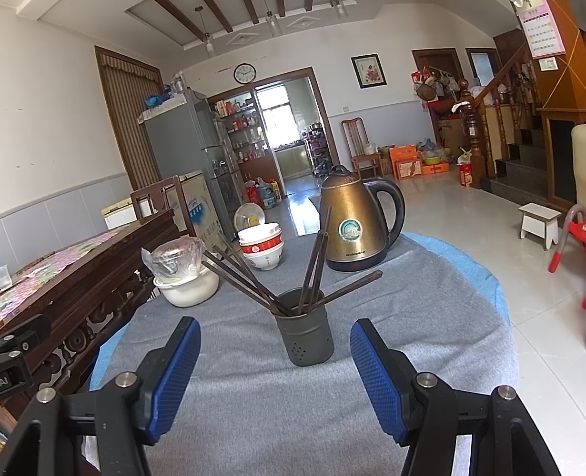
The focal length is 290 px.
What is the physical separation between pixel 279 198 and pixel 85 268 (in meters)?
4.097

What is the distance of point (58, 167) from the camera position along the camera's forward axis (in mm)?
1524

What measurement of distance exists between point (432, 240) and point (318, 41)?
459.4cm

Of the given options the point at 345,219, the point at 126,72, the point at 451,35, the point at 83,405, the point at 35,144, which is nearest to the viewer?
the point at 83,405

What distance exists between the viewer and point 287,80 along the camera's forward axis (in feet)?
13.936

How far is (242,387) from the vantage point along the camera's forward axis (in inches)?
15.54

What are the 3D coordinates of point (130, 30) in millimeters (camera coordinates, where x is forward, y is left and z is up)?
(2211, 1696, 2281)

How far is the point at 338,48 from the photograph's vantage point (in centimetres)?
401.3

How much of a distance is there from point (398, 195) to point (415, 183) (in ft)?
11.081

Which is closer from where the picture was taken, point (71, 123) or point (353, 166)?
point (71, 123)

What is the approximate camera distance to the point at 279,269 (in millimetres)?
778

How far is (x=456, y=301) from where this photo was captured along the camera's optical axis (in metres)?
0.441

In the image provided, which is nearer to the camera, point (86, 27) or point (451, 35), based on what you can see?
point (86, 27)

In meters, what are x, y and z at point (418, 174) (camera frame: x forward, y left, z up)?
(3.987, -1.861, 0.936)

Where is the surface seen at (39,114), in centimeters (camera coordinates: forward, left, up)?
(132.3, 173.8, 88.5)

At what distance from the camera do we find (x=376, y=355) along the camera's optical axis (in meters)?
0.099

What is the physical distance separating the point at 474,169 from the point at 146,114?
145.43 inches

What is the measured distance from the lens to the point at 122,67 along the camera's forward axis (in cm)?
249.8

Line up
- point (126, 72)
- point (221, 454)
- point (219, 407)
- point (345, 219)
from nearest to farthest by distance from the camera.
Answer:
point (221, 454) → point (219, 407) → point (345, 219) → point (126, 72)

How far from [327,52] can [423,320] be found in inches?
189.21

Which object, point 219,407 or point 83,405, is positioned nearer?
point 83,405

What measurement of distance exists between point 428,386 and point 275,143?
5.021 m

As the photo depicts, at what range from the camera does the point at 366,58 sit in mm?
4060
